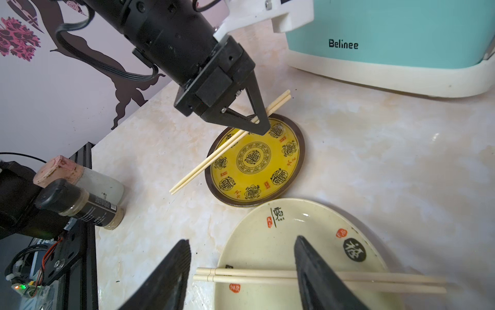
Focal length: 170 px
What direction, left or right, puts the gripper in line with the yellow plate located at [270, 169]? Right
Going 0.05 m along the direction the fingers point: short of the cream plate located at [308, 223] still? Yes
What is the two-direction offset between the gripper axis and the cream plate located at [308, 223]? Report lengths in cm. Right 6.9 cm, down 5.7 cm
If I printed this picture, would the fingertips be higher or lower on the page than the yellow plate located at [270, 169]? Lower
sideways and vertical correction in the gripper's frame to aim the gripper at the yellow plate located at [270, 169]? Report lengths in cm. Right 3.8 cm, down 4.2 cm
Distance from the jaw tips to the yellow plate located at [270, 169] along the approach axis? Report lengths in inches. 5.5 in
